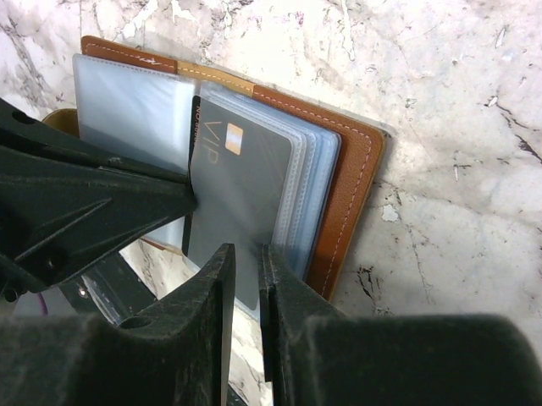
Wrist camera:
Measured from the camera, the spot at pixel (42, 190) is 149 mm away.
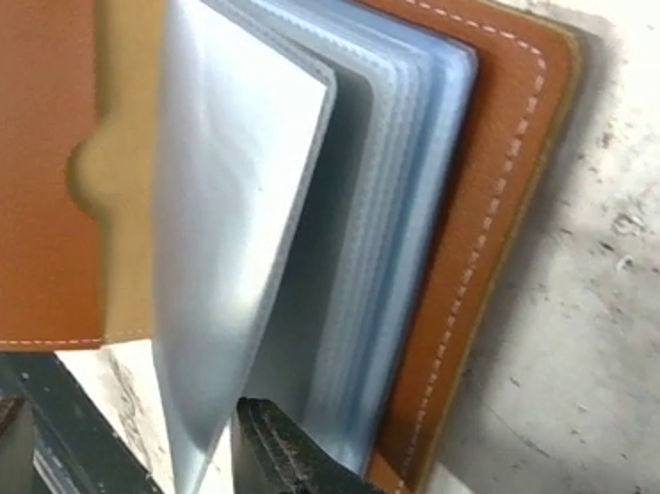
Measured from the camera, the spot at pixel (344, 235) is 125 mm away.
